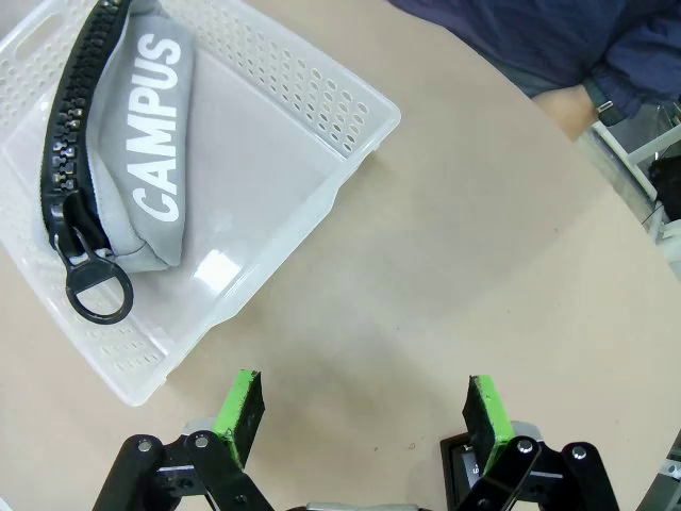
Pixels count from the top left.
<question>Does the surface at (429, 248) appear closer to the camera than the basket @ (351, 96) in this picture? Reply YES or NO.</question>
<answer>NO.</answer>
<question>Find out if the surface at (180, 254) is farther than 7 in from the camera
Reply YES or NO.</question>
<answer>YES.</answer>
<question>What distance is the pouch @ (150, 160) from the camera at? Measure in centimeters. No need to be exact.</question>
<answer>22 cm.</answer>
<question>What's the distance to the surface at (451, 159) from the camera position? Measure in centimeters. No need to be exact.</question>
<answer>29 cm.</answer>
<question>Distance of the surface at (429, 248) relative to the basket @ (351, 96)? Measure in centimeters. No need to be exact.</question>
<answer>12 cm.</answer>
